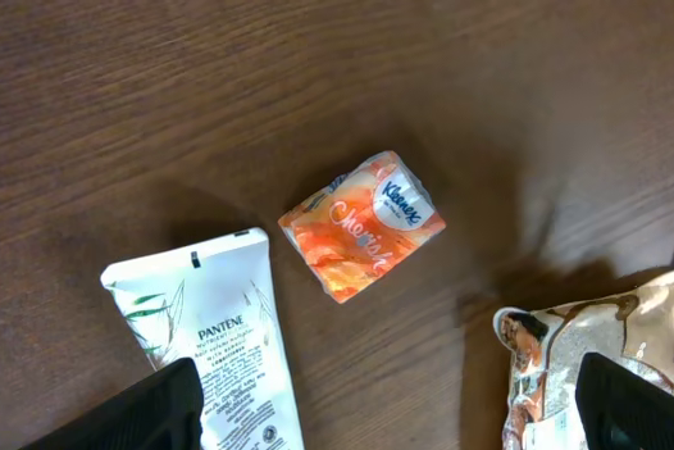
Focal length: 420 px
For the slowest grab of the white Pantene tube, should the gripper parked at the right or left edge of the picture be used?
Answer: right
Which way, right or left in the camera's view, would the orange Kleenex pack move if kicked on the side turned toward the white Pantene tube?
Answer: right
